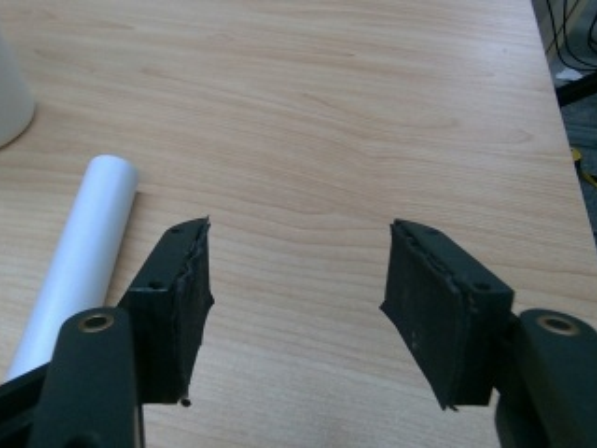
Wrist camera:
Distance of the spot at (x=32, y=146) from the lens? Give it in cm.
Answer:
22.6 cm
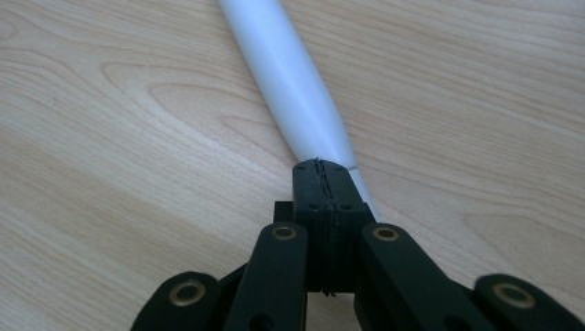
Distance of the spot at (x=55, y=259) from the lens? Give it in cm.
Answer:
11.8 cm
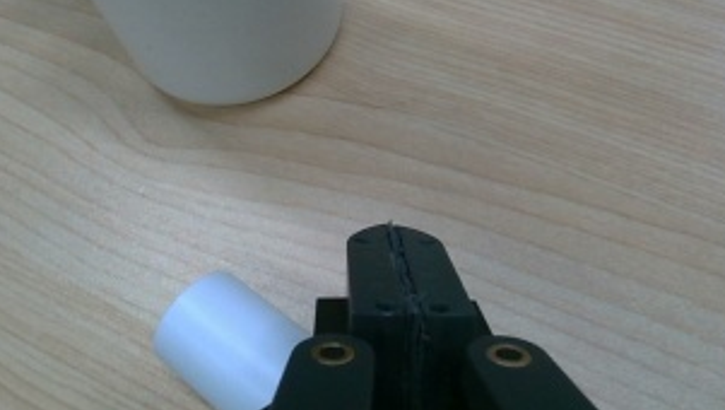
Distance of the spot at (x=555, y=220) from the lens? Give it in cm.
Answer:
13.9 cm
